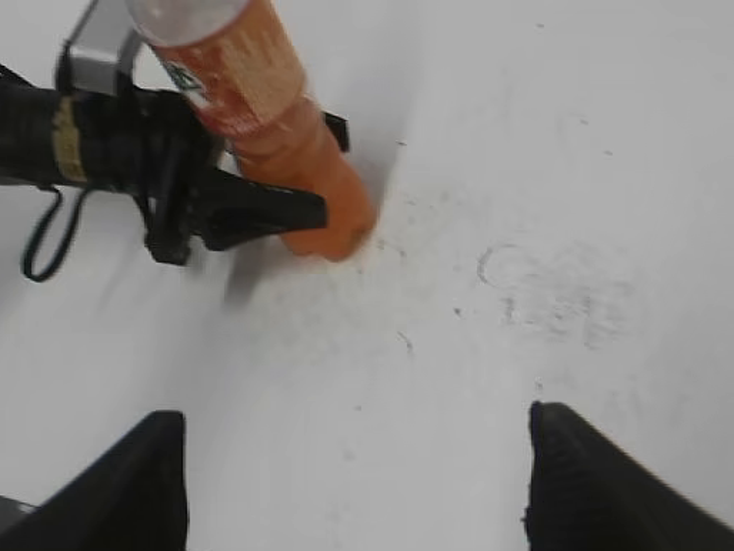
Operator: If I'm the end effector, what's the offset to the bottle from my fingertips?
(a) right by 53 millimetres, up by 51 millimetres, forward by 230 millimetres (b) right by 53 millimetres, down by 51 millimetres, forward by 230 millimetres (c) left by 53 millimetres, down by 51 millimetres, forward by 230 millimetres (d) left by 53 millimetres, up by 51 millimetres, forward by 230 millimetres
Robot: d
